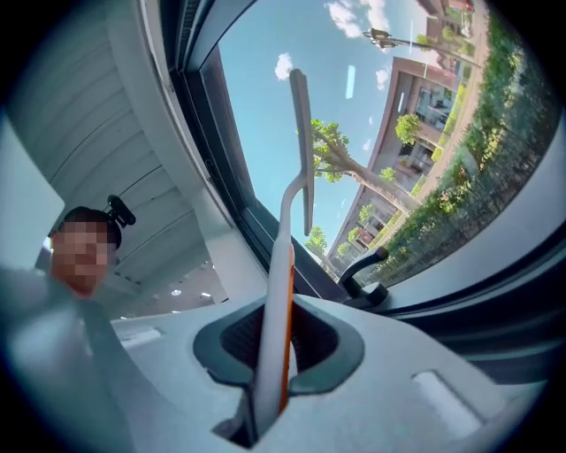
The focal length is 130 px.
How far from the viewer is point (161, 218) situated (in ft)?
4.276

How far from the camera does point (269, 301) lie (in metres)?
0.084

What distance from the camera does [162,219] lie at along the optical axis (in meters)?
1.326

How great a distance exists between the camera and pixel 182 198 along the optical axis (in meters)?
1.359

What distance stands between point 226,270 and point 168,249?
172.2 cm

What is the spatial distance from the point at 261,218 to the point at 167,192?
129.1 centimetres

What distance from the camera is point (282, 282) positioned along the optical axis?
9.1 centimetres

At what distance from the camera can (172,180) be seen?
106.8 centimetres

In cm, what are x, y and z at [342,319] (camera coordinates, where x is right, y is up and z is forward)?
(3.3, -5.2, 6.5)

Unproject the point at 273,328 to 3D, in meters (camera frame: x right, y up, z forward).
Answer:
(-0.007, -0.063, 0.073)

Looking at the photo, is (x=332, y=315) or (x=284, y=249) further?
(x=284, y=249)

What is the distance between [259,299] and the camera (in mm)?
88

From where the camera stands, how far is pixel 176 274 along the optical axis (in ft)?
5.906

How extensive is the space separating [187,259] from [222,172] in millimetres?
2023

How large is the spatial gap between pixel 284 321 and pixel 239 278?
0.639 m

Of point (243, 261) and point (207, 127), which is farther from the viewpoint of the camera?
point (243, 261)

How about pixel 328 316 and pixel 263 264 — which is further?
pixel 263 264

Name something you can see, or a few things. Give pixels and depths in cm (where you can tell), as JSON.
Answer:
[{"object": "window handle", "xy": [355, 264]}, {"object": "blade", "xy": [303, 142]}, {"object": "squeegee handle", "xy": [280, 291], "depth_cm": 8.8}]
